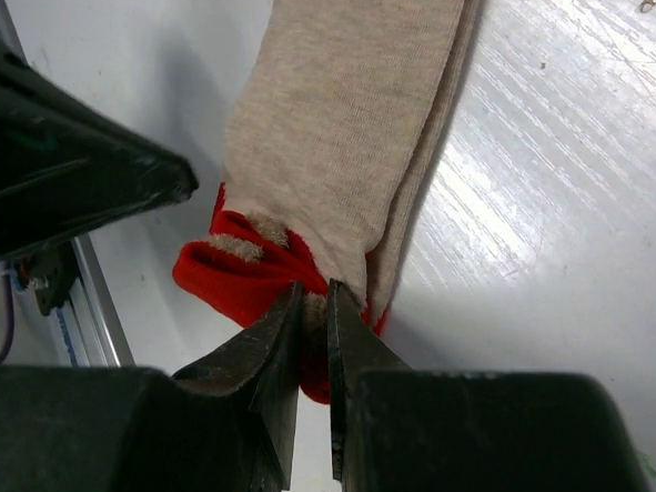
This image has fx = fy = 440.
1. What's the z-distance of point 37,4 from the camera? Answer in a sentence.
Relative to the camera, point 37,4 sits at a depth of 0.360 m.
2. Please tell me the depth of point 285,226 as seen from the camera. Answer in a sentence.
The distance between the camera and point 285,226 comes out to 0.153 m.
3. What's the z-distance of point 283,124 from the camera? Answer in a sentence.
The estimated depth of point 283,124 from the camera is 0.150 m.
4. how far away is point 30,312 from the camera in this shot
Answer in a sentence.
The z-distance from the camera to point 30,312 is 0.401 m.
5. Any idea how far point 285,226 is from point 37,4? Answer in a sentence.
As the crow flies, point 285,226 to point 37,4 is 0.365 m.
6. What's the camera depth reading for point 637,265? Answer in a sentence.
The estimated depth of point 637,265 from the camera is 0.097 m.
